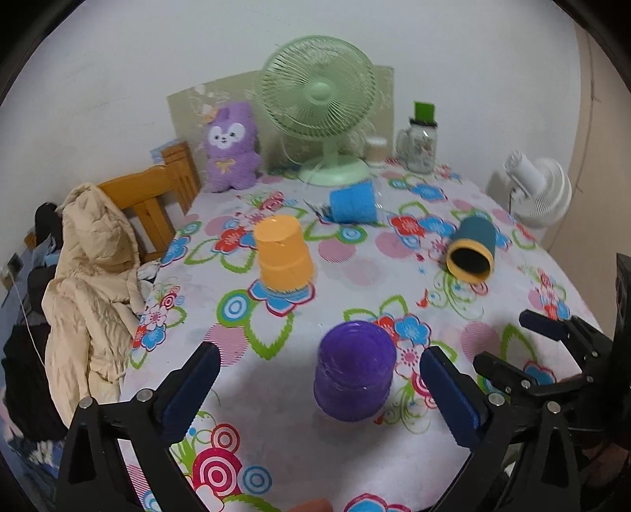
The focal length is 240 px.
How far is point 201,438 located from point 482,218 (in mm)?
453

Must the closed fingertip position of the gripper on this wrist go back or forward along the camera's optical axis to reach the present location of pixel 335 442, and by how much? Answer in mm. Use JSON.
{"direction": "forward", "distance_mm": 42}

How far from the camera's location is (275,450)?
16.9cm

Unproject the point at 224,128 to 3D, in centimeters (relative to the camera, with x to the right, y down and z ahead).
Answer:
(-21.9, -34.2, 45.9)

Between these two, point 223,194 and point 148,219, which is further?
point 148,219

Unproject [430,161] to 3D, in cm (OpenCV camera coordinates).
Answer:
(28.2, -28.3, 51.1)

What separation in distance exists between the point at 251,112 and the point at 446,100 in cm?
56.4

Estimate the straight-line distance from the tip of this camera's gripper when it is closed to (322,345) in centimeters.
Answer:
3.0

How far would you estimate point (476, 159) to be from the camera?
2.148ft

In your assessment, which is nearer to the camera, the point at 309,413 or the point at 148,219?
the point at 309,413

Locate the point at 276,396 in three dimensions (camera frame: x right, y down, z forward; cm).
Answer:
(-4.0, 11.5, 20.7)

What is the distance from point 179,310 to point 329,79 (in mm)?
436

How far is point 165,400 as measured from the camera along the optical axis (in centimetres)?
6.3

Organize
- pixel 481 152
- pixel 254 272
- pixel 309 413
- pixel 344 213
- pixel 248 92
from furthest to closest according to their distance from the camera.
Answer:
1. pixel 481 152
2. pixel 248 92
3. pixel 344 213
4. pixel 254 272
5. pixel 309 413

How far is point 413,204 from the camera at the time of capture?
1.403ft

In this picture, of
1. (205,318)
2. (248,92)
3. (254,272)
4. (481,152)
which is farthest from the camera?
(481,152)

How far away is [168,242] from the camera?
0.669 meters

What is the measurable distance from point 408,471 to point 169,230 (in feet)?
2.618

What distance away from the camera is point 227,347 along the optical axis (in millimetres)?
247

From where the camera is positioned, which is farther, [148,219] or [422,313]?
[148,219]

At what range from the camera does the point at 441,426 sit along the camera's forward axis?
0.551 ft

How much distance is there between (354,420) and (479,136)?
0.896 meters

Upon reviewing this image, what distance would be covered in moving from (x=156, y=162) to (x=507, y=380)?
80.8 cm

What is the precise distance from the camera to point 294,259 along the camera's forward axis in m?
0.266

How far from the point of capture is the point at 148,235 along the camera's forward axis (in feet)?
2.095

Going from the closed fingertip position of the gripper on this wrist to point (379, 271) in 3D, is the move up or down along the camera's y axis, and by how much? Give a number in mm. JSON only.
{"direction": "up", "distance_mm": 40}

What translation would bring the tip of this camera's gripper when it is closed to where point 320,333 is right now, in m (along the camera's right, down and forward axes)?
(0.003, 0.028, 0.124)
